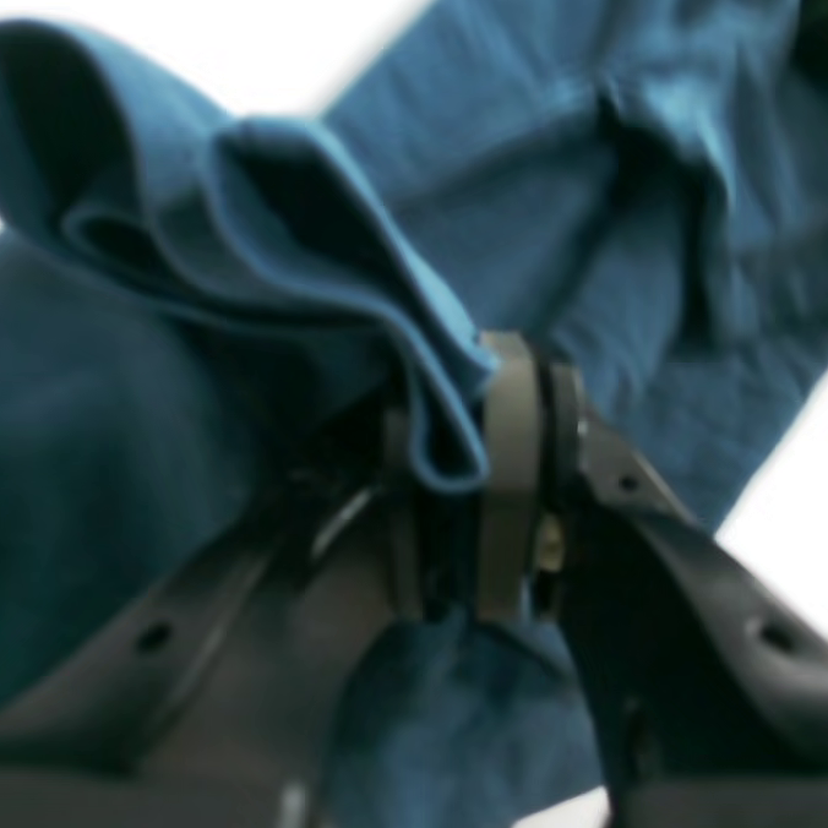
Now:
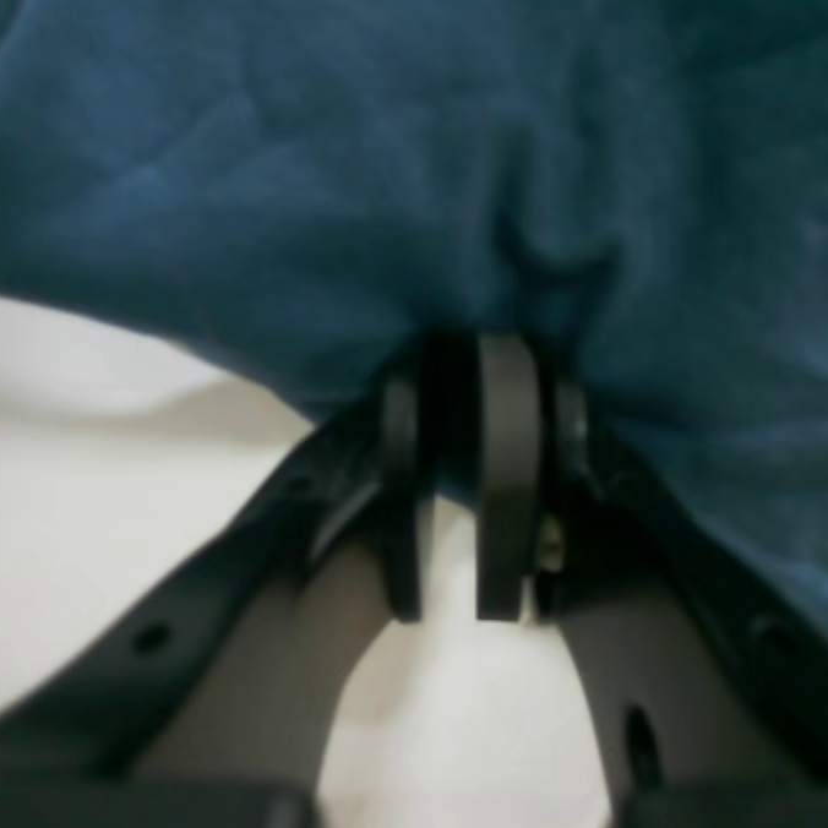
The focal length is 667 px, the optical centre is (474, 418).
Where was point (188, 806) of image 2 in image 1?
on the gripper
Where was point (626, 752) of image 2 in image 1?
on the gripper
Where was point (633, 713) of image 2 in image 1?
on the gripper
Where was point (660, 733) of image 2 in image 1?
on the gripper
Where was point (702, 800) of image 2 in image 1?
on the gripper
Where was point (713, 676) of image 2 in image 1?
on the gripper
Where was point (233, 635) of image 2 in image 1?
on the gripper
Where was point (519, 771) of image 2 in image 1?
out of view
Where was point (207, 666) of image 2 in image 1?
on the gripper
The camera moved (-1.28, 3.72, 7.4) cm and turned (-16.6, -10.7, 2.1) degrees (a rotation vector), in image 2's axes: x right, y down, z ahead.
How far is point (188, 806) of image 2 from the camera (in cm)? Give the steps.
Match in image 1: it moves with the camera, so can't triangulate
Estimated depth ≈ 3.9 cm
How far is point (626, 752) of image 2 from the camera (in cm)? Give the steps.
Match in image 1: it moves with the camera, so can't triangulate
Estimated depth ≈ 8.2 cm
